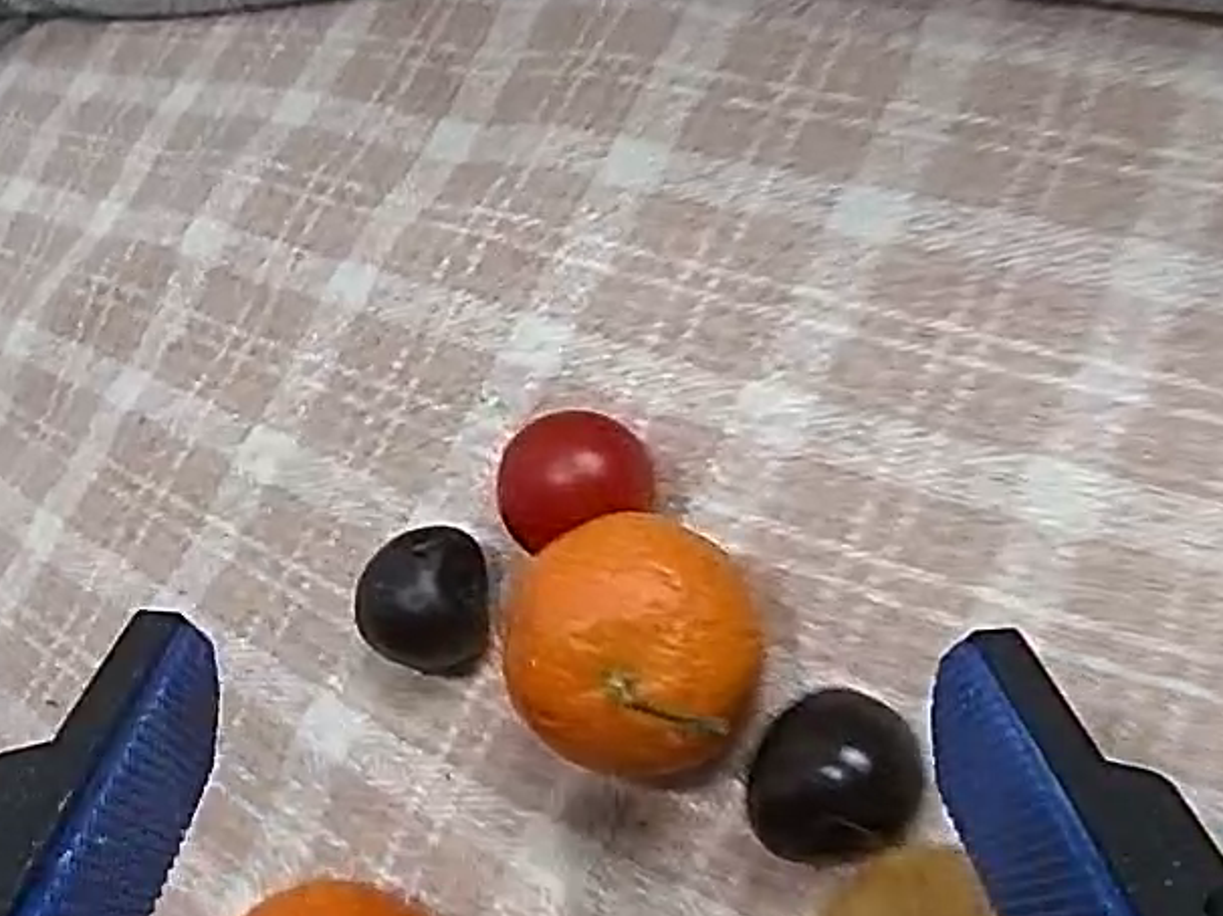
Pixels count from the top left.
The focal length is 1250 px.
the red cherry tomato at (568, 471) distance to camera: 0.189 meters
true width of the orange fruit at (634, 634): 0.035 meters
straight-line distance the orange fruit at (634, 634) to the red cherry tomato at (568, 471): 0.036 meters
